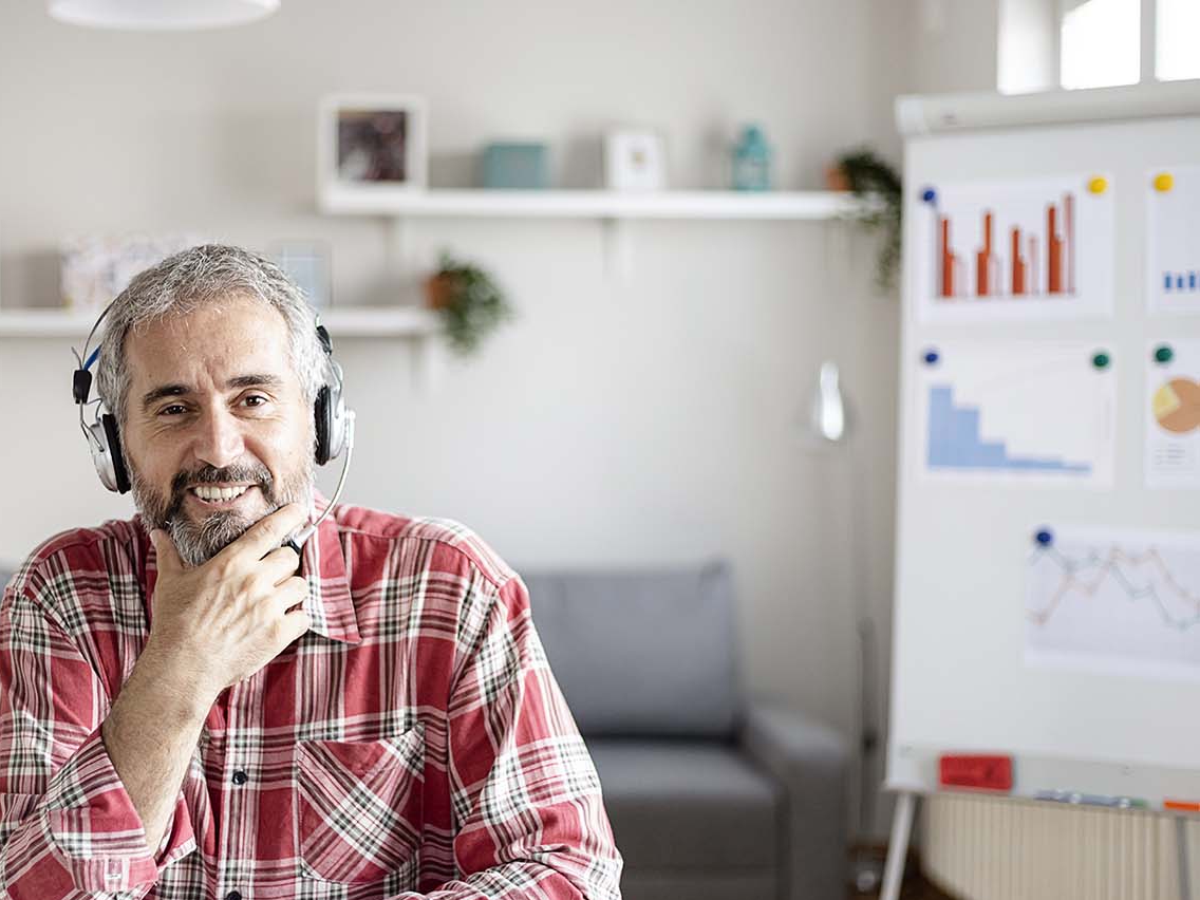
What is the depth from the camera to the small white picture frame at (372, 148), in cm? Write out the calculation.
Edges: (317, 142), (426, 142)
Real size across the view ≈ 28.7 cm
Size in the image = 426 - 317 = 109 px
Focal length ≈ 1430 px
Depth = focal length × real size / size in the image = 1430 × 28.7 / 109 = 376.5 cm
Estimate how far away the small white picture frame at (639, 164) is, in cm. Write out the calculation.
Edges: (635, 127), (635, 192)
Real size across the view ≈ 17.6 cm
Size in the image = 192 - 127 = 65 px
Depth = focal length × real size / size in the image = 1430 × 17.6 / 65 = 387.2 cm
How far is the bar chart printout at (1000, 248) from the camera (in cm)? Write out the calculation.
Edges: (911, 244), (1114, 244)
Real size across the view ≈ 36.7 cm
Size in the image = 1114 - 911 = 203 px
Depth = focal length × real size / size in the image = 1430 × 36.7 / 203 = 258.5 cm
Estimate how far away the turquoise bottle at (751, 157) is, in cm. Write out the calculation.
Edges: (751, 123), (751, 191)
Real size across the view ≈ 18.4 cm
Size in the image = 191 - 123 = 68 px
Depth = focal length × real size / size in the image = 1430 × 18.4 / 68 = 386.9 cm
